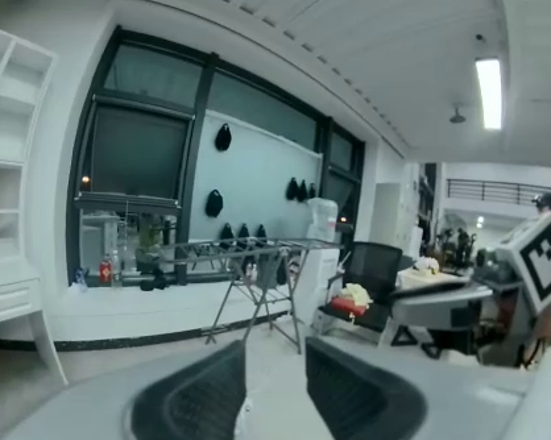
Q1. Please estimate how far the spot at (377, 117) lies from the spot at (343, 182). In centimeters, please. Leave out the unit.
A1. 114.5

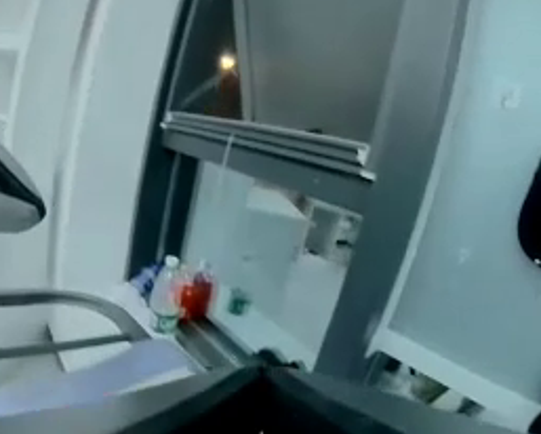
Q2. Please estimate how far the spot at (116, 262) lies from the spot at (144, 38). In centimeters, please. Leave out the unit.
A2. 83.8

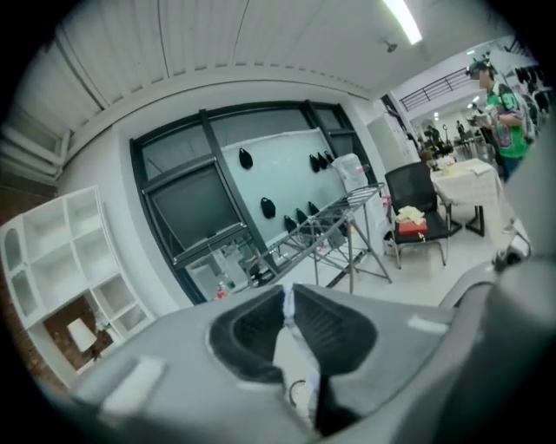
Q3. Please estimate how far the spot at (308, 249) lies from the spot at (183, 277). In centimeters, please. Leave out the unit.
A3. 131.8

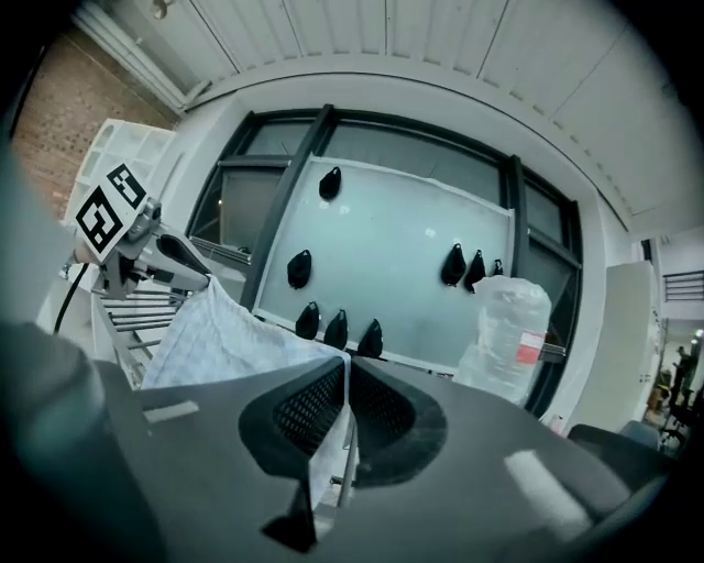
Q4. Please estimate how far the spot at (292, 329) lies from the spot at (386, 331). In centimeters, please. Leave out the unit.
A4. 60.3

